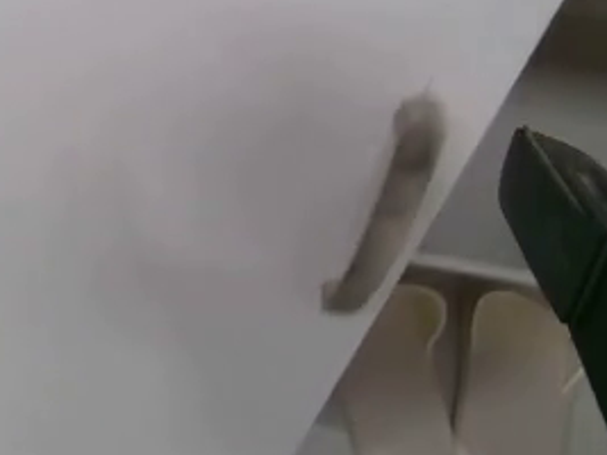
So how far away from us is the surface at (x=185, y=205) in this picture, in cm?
28.4 centimetres

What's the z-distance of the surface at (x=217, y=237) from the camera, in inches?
11.8 inches

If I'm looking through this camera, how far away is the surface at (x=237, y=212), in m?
0.285 metres

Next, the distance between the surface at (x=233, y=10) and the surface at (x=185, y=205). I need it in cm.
9.7 centimetres

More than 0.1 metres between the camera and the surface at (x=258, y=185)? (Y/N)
Y

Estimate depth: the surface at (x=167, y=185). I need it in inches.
10.8 inches

